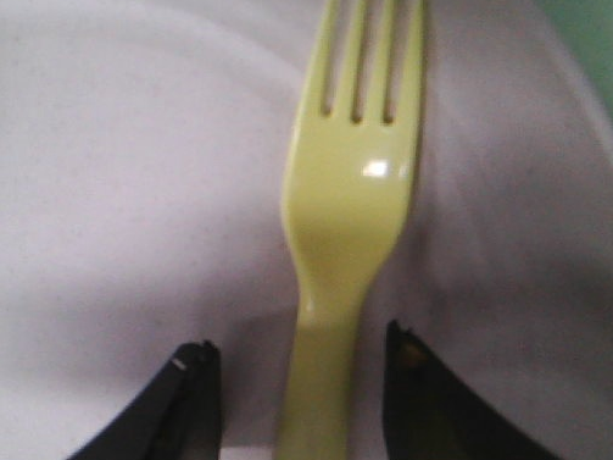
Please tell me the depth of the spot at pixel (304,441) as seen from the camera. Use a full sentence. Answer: From where the picture was taken, the spot at pixel (304,441) is about 4.8 inches away.
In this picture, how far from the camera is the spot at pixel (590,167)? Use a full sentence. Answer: The distance between the lens and the spot at pixel (590,167) is 4.2 inches.
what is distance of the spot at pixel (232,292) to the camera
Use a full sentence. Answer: The camera is separated from the spot at pixel (232,292) by 5.1 inches.
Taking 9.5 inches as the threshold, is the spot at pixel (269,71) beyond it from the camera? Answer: Nope.
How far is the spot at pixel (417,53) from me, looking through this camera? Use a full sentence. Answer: Measured from the camera, the spot at pixel (417,53) is 4.3 inches away.
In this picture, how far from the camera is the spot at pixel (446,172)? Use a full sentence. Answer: In this image, the depth of the spot at pixel (446,172) is roughly 4.7 inches.
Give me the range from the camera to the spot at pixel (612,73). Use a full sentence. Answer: The spot at pixel (612,73) appears at a camera distance of 4.8 inches.
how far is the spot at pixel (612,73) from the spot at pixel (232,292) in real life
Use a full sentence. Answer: The vector from the spot at pixel (232,292) to the spot at pixel (612,73) has a length of 3.5 inches.
